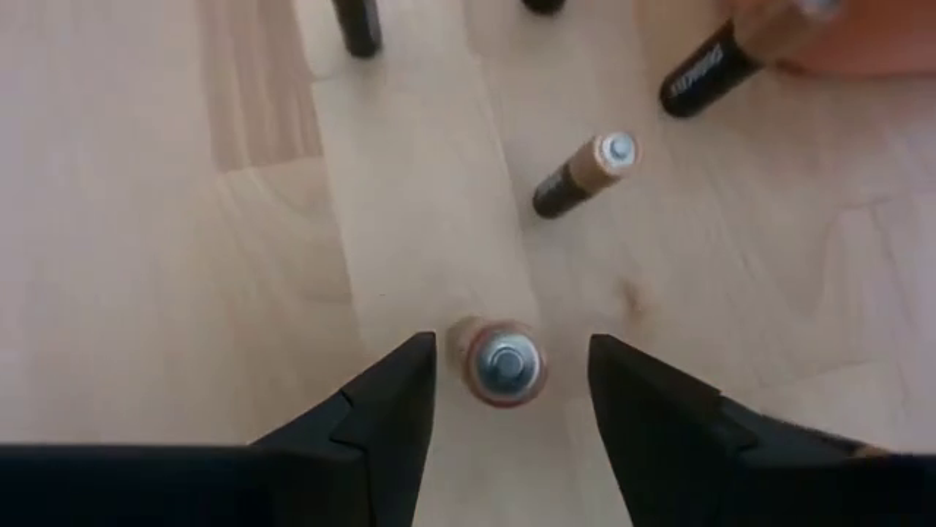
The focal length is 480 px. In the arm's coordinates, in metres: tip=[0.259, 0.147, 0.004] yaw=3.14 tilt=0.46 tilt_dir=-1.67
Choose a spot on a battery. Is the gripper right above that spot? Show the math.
Battery: pixel (600, 163)
Spot straight below the gripper: (508, 342)
Gap right in the picture: about 0.012 m
Gap up in the picture: about 0.034 m
Picture right, in the arm's axes = (cos(yaw), sin(yaw)) = (cos(3.14), sin(3.14)) = (-1.000, 0.002)
Picture up, in the arm's axes = (-sin(yaw), cos(yaw)) = (-0.002, -1.000)
Move = gap right * picture right + gap up * picture up = 0.012 * (-1.000, 0.002) + 0.034 * (-0.002, -1.000) = (-0.012, -0.034) m
Target = tip + move = (0.259, 0.147) + (-0.012, -0.034) = (0.247, 0.113) m
Length of the move = sqrt((-0.012)^2 + (-0.034)^2) = 0.036 m
Lined up (within 0.02 m)? 0.036 >= 0.02, so no
